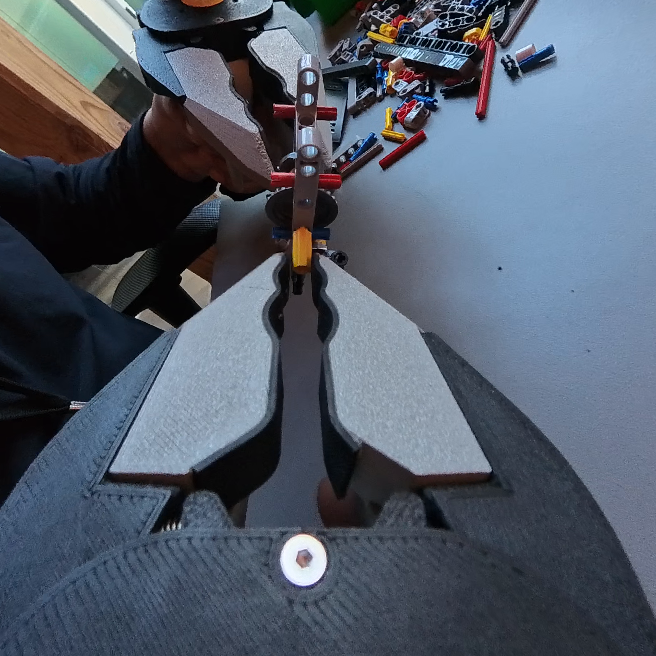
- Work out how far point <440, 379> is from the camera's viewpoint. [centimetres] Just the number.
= 8.6
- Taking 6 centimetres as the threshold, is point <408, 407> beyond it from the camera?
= Yep
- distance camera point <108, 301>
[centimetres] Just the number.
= 252.1
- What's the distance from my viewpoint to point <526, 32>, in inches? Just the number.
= 8.4
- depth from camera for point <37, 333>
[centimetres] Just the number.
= 27.8
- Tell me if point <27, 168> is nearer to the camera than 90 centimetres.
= Yep
